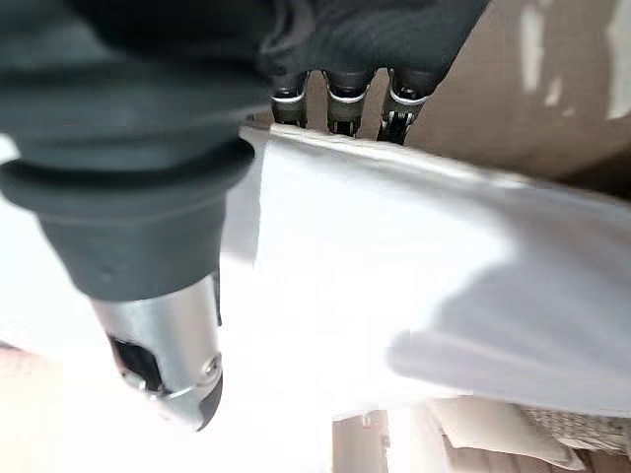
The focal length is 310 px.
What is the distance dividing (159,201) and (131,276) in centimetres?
4.1

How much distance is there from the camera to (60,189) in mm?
106

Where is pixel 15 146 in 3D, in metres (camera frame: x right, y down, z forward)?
(-0.097, -0.036, 0.106)

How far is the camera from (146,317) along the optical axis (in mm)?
147

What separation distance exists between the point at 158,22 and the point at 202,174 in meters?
0.047

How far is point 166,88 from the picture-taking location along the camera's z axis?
0.094 metres

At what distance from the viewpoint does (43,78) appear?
87 millimetres

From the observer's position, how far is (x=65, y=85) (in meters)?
0.088

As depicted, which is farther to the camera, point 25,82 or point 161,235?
point 161,235

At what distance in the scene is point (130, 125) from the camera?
9.6cm

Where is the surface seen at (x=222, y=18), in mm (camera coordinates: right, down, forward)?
(-24, -73, 98)

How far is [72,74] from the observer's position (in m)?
0.086

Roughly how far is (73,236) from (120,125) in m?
0.053

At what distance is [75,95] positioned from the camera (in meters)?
0.089

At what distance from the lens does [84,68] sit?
8.6 centimetres

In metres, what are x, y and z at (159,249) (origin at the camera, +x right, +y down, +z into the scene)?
(-0.059, 0.000, 0.130)

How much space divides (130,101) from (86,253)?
0.067 meters

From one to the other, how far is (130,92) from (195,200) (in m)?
0.042

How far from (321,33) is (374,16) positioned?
20 mm
